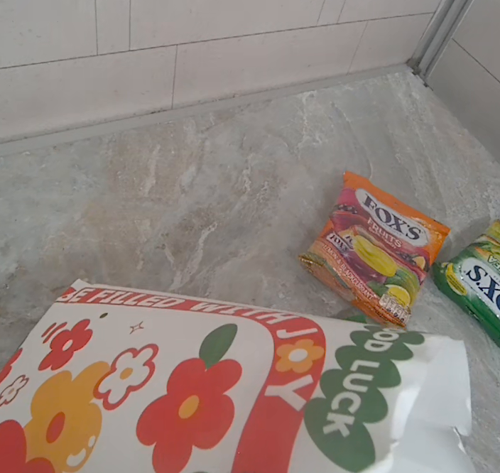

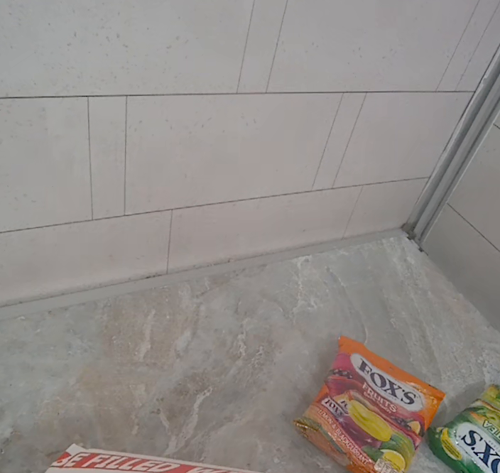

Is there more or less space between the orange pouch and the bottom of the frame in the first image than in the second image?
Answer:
More.
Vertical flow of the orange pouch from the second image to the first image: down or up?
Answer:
Up.
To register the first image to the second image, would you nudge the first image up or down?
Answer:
Down.
